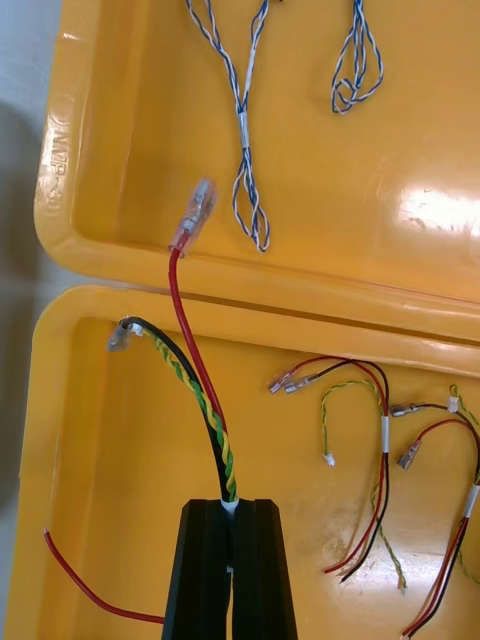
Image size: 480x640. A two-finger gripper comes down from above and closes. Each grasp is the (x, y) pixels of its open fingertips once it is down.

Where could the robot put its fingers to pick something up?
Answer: [[143, 274], [205, 268]]

